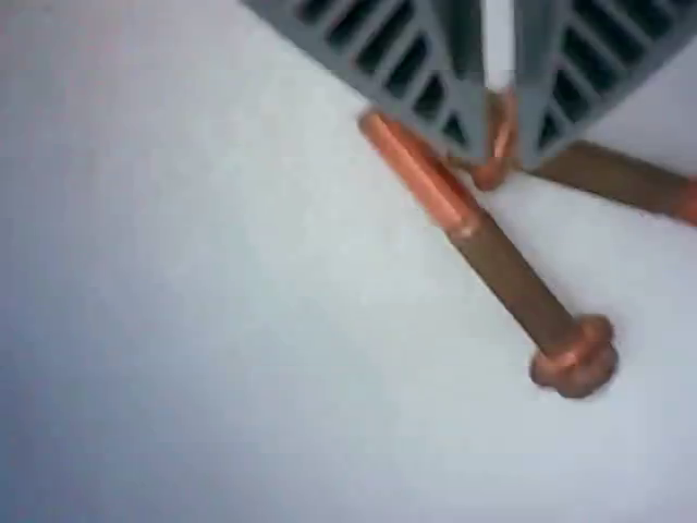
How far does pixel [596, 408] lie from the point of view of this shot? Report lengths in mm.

198

